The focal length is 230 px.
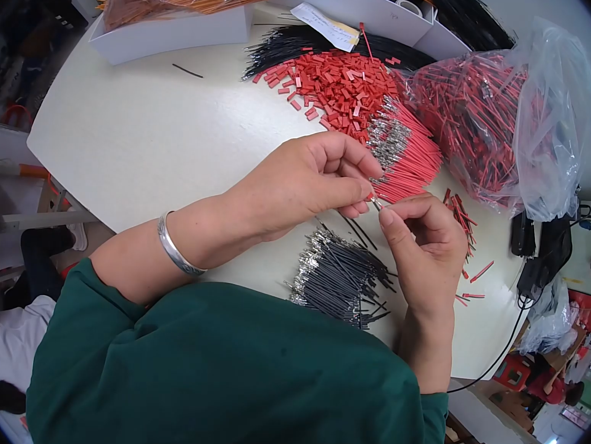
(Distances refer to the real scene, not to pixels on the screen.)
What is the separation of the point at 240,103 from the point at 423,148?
222 millimetres

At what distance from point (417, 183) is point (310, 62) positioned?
0.199m

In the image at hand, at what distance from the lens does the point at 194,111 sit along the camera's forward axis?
0.780 feet

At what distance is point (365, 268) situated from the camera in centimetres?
25.3

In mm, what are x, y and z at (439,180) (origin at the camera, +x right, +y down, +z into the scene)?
(197, -56, 273)

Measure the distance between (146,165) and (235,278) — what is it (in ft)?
0.569

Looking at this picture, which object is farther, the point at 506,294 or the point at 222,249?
the point at 506,294

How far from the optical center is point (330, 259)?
248mm

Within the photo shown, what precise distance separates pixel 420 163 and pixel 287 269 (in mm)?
202

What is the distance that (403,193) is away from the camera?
266 millimetres

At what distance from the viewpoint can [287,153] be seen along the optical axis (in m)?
0.175

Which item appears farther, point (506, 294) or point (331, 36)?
point (506, 294)

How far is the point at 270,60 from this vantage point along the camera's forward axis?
0.234m

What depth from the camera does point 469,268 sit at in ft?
0.945

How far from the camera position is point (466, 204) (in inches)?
11.04

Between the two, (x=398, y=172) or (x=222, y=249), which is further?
(x=398, y=172)

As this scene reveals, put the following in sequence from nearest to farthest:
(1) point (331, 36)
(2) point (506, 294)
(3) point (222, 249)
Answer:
(3) point (222, 249) < (1) point (331, 36) < (2) point (506, 294)

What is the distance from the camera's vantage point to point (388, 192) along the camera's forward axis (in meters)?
0.264

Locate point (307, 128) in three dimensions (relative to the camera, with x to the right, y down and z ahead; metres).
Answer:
(0.014, -0.107, 0.254)

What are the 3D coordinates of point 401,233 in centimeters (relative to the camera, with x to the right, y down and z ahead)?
(9.0, 1.0, 18.5)

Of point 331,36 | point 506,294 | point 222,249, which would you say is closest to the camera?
point 222,249

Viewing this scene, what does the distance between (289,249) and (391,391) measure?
0.196 metres

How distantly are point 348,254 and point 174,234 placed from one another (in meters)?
0.179
